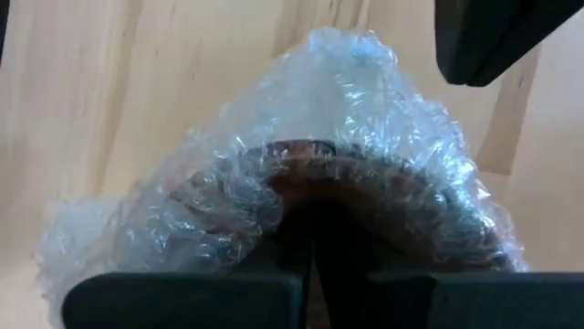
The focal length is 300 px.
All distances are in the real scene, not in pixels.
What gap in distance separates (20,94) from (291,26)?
0.393 feet

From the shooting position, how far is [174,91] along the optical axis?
0.12m

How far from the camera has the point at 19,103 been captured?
127 mm

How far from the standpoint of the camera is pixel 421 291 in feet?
0.12

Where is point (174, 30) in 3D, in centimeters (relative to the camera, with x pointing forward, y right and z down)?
(11.9, -4.7, -5.5)

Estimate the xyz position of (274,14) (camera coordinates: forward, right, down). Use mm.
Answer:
(116, -7, -60)

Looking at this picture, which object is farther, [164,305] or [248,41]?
[248,41]

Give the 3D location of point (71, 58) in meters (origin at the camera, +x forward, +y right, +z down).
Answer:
(0.123, -0.092, -0.045)

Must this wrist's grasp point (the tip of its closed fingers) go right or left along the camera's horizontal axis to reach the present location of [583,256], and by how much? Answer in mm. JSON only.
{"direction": "right", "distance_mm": 112}

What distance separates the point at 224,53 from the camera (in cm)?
11.9

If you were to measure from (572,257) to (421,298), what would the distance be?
134 millimetres

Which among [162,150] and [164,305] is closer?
[164,305]

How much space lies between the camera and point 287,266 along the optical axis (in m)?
0.06

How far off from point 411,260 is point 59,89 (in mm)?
149

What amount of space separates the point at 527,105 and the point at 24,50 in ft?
0.68

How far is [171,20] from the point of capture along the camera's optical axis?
0.389 feet

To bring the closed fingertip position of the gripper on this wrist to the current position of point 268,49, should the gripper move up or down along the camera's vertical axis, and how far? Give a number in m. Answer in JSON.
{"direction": "up", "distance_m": 0.065}

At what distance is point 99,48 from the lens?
0.399 feet

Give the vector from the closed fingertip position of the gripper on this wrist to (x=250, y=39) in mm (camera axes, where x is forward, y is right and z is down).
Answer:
(9, -27, -69)

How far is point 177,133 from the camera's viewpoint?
0.12m

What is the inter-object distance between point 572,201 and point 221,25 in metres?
0.16

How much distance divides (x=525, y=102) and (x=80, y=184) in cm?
19.0

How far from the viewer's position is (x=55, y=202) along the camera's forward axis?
0.434ft

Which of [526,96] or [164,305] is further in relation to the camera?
[526,96]

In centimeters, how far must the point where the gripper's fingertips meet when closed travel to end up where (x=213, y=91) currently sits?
6.6
